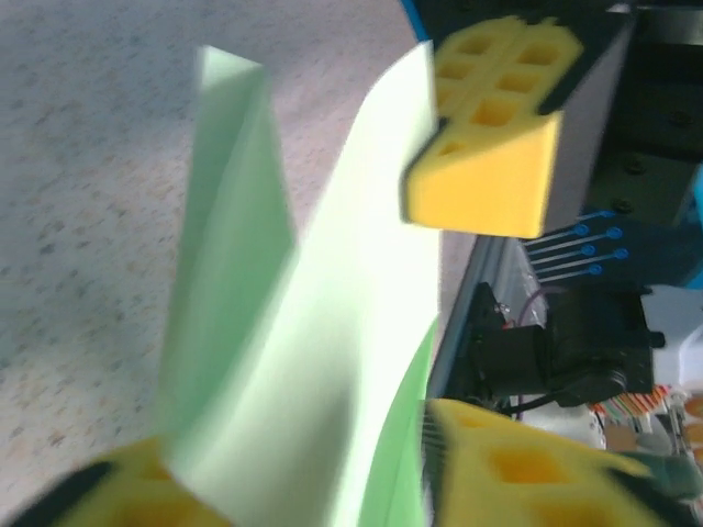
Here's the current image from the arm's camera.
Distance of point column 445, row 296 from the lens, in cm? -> Approximately 41 cm
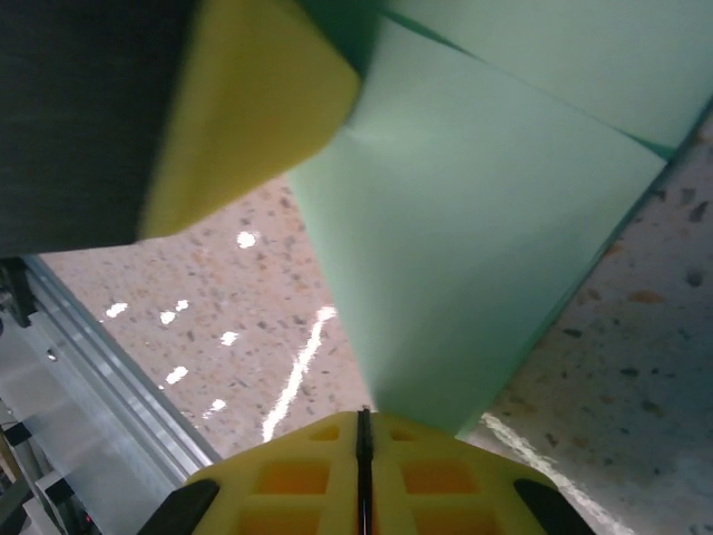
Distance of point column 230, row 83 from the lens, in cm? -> Approximately 5 cm
